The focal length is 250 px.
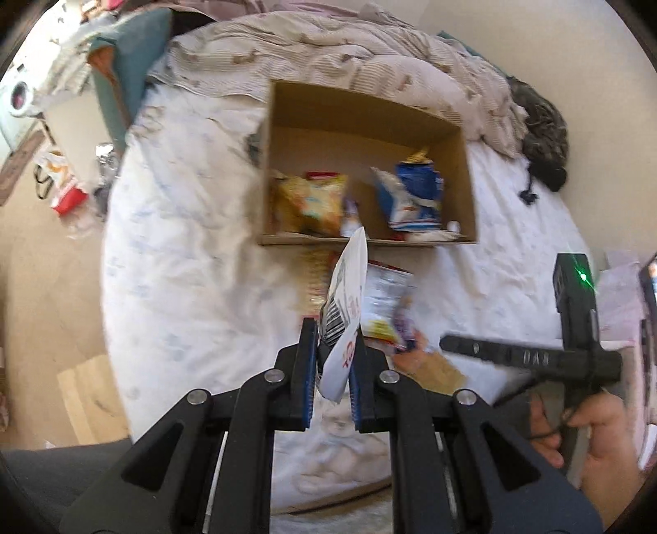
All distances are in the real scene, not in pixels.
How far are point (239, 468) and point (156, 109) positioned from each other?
609mm

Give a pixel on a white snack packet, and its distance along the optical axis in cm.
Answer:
(347,304), 9.8 cm

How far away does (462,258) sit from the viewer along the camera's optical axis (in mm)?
376

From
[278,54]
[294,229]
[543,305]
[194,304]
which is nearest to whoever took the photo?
[194,304]

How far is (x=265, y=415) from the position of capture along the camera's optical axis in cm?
5.6

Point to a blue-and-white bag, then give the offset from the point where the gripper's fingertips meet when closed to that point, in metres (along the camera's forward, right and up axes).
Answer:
[417,193], offset (0.153, 0.105, 0.118)

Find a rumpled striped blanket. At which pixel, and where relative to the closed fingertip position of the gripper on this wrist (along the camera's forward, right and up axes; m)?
[329,54], offset (0.325, -0.002, 0.538)

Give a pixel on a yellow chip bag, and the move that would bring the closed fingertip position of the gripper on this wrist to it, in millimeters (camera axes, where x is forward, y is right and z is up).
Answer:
(310, 201), offset (153, -22, 105)

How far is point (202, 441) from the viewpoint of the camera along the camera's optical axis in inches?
1.85

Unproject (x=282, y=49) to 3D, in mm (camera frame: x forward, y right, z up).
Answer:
(472, -122, 551)

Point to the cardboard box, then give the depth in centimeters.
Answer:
(370,103), 27.5 centimeters

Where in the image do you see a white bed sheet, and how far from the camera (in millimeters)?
(185,267), 268 millimeters

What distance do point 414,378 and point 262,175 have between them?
0.28 m

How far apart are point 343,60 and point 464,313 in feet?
1.96

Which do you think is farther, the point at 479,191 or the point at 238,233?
the point at 479,191

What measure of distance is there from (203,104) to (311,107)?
301 mm

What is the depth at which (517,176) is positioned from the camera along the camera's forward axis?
2.003 ft

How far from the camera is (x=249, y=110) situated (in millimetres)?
432

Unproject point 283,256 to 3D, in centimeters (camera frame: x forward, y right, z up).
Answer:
(31.0, -5.7, 0.8)

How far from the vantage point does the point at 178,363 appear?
22.1cm

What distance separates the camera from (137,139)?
1.076 ft

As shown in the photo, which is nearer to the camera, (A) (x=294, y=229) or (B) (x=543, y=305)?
(A) (x=294, y=229)

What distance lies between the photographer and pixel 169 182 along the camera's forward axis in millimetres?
310
